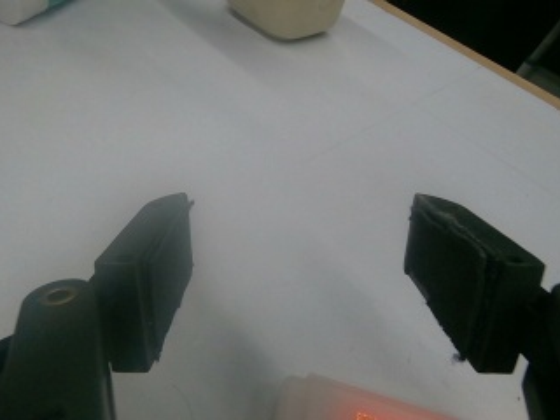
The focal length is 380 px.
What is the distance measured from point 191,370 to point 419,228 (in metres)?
0.085

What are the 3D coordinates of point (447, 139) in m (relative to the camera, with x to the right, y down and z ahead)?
(0.117, -0.050, 0.269)

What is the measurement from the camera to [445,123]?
282 mm

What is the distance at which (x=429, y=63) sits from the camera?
0.353 meters

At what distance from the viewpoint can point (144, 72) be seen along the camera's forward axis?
0.229m

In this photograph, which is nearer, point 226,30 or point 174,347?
point 174,347

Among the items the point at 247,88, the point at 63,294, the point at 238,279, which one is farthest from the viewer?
the point at 247,88

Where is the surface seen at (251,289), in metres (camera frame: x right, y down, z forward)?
(-0.011, 0.031, 0.149)

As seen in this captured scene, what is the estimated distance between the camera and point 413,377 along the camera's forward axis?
5.63 inches

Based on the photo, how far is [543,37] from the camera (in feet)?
4.409

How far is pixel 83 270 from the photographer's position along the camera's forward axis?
136 mm

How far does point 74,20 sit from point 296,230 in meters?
0.212

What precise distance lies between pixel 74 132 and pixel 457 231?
17.5cm

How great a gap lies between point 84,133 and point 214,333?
119 millimetres

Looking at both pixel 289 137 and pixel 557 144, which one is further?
pixel 557 144

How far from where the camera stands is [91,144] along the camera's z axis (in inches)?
7.04

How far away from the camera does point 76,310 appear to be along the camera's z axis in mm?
61

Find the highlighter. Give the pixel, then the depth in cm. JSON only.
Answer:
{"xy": [354, 403], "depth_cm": 12.3}
